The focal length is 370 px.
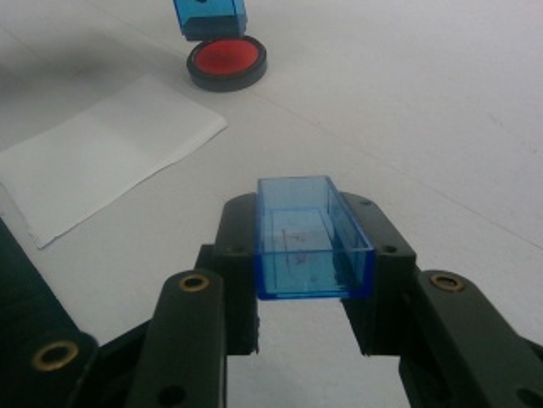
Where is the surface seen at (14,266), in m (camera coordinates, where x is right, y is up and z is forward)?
(-0.161, -0.039, 0.224)

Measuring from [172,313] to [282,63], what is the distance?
0.972 ft

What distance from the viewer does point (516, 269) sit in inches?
7.69

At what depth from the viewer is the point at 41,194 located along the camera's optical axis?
25.1 cm

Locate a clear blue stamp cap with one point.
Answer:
(311, 237)

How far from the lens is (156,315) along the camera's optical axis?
0.06 meters

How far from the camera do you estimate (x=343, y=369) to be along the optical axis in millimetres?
173

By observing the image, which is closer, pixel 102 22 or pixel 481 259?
pixel 481 259

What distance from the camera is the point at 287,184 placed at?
127mm

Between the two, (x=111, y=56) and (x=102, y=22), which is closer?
(x=111, y=56)

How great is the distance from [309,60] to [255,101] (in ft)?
0.23

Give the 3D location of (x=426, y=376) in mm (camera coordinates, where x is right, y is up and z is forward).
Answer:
(28, -31, 66)

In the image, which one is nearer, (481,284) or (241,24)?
(481,284)

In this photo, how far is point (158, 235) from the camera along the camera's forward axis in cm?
22.5

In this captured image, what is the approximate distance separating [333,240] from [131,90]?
0.928 feet

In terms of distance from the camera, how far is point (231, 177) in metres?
0.25

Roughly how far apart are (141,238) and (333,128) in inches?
6.03

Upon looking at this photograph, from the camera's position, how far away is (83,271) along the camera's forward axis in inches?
8.43
